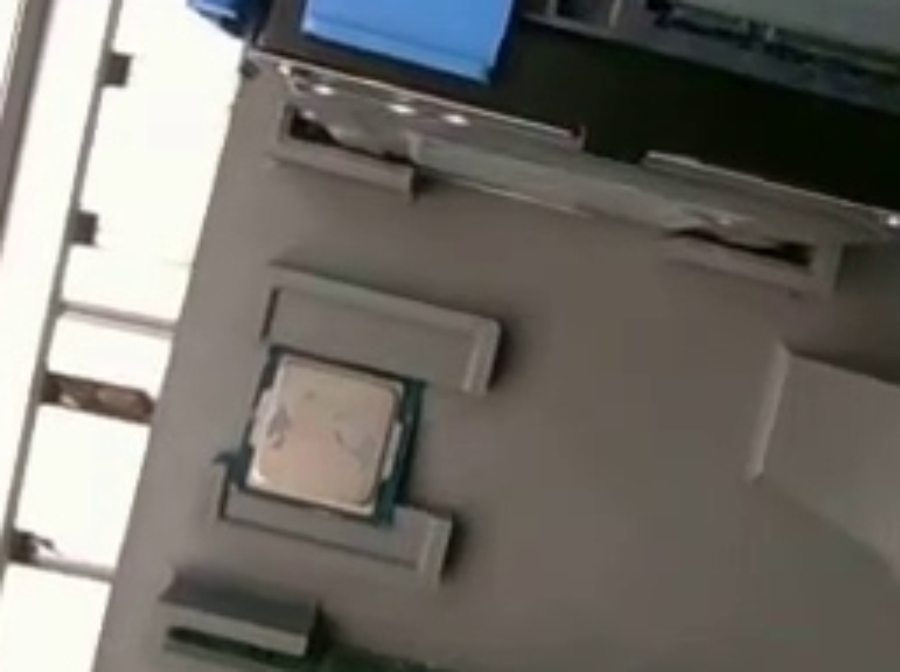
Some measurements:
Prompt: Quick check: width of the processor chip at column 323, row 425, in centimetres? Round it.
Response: 3 centimetres.

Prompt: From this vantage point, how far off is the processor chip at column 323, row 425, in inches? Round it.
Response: 13 inches.

